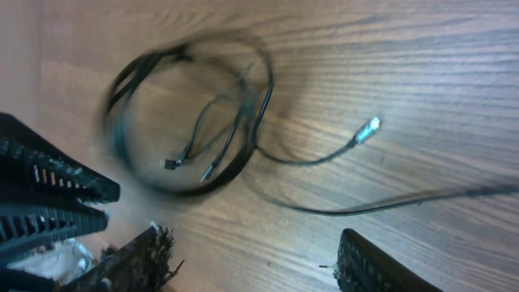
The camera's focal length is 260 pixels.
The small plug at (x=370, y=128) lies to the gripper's right.
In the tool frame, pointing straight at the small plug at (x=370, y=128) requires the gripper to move down.
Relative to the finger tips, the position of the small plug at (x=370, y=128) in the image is higher.
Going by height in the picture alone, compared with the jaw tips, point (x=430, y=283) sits lower.
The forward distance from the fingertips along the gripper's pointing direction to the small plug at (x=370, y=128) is 0.188 m.
